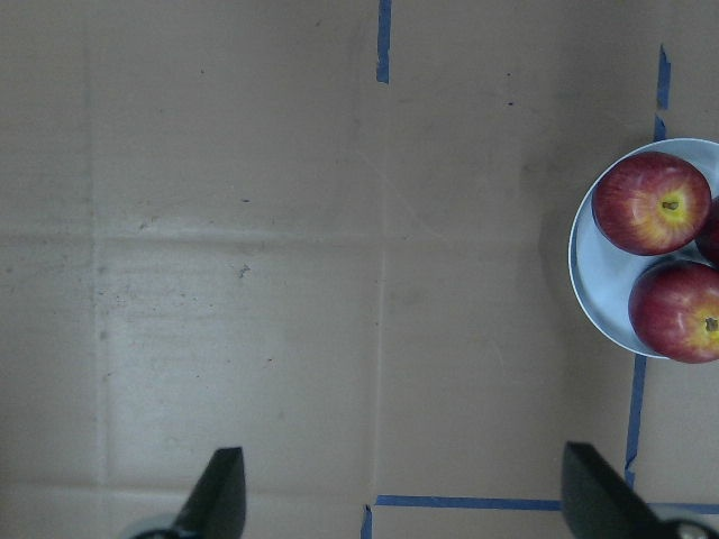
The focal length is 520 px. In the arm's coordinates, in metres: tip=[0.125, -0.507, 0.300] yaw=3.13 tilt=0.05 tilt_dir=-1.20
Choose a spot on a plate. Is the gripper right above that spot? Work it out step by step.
Plate: at (604, 272)
Where the gripper would land: (383, 320)
Offset right in the picture: about 0.191 m
Offset up in the picture: about 0.040 m
Picture right, in the arm's axes = (cos(yaw), sin(yaw)) = (cos(3.13), sin(3.13)) = (-1.000, 0.012)
Picture up, in the arm's axes = (-sin(yaw), cos(yaw)) = (-0.012, -1.000)
Move = offset right * picture right + offset up * picture up = 0.191 * (-1.000, 0.012) + 0.040 * (-0.012, -1.000) = (-0.191, -0.038) m
Target = tip + move = (0.125, -0.507) + (-0.191, -0.038) = (-0.066, -0.545) m
Length of the move = sqrt((-0.191)^2 + (-0.038)^2) = 0.195 m
Lined up (within 0.02 m)? 0.195 >= 0.02, so no
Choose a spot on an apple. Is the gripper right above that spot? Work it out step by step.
Apple: at (653, 199)
Where the gripper would land: (383, 320)
Offset right in the picture: about 0.196 m
Offset up in the picture: about 0.096 m
Picture right, in the arm's axes = (cos(yaw), sin(yaw)) = (cos(3.13), sin(3.13)) = (-1.000, 0.012)
Picture up, in the arm's axes = (-sin(yaw), cos(yaw)) = (-0.012, -1.000)
Move = offset right * picture right + offset up * picture up = 0.196 * (-1.000, 0.012) + 0.096 * (-0.012, -1.000) = (-0.197, -0.094) m
Target = tip + move = (0.125, -0.507) + (-0.197, -0.094) = (-0.072, -0.601) m
Length of the move = sqrt((-0.197)^2 + (-0.094)^2) = 0.218 m
Lined up (within 0.02 m)? 0.218 >= 0.02, so no
